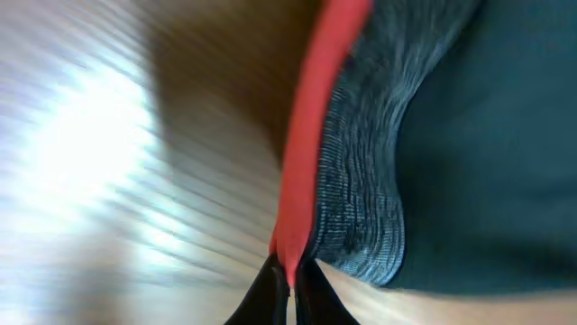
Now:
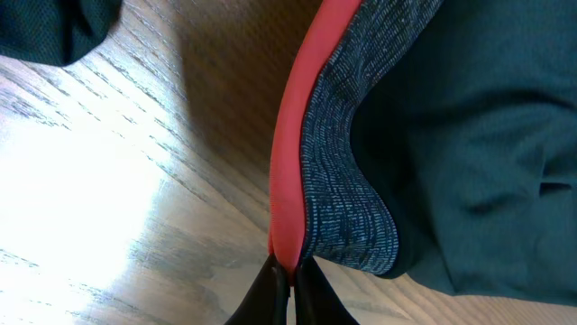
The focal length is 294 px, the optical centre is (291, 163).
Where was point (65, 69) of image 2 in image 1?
out of view
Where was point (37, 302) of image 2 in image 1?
out of view
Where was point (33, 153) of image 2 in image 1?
out of view
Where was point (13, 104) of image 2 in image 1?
out of view
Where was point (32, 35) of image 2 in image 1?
out of view
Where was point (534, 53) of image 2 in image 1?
out of view
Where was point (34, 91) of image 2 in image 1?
out of view
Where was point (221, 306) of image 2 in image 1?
out of view
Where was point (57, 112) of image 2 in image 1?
out of view
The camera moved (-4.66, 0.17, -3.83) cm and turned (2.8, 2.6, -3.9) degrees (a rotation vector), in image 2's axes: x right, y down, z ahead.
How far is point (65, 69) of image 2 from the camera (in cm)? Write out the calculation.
In image 1: out of view, so can't triangulate
Depth by eye ~ 10.4 cm
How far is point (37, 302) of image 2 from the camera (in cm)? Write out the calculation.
In image 1: out of view, so can't triangulate
Depth by eye ~ 13.7 cm
